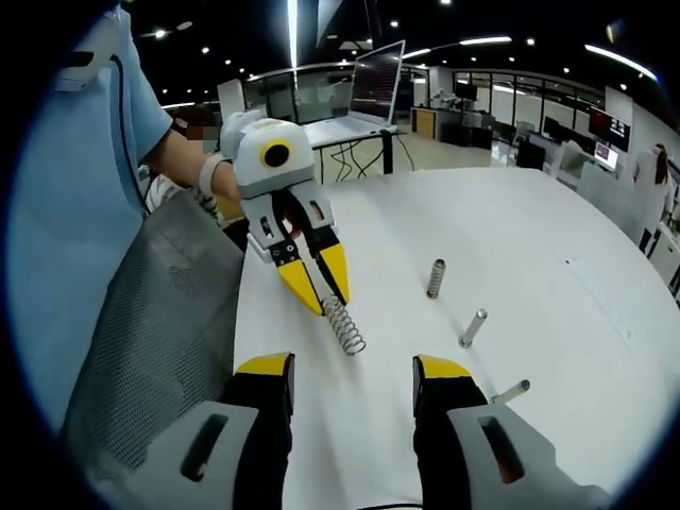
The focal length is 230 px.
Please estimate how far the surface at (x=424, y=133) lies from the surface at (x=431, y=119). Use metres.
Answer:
0.410 metres
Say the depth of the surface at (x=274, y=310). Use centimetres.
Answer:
28.5 centimetres
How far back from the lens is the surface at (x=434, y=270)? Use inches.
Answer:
9.9 inches
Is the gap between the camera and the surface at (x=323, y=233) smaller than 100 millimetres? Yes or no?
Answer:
no
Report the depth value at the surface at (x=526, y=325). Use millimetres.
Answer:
220 millimetres
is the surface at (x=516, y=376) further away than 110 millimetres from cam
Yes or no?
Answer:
yes
